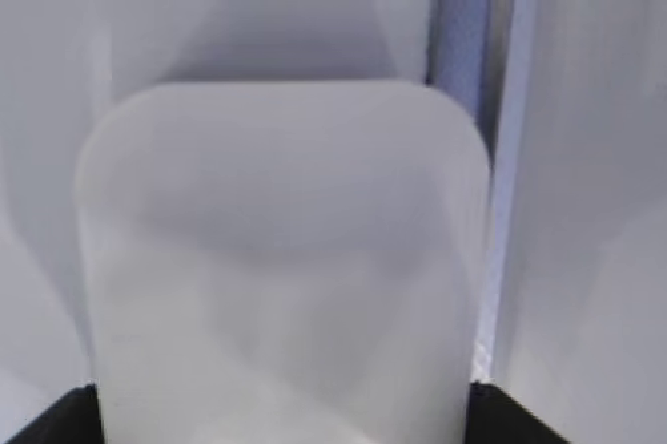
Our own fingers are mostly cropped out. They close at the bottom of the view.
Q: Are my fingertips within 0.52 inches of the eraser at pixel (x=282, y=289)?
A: No
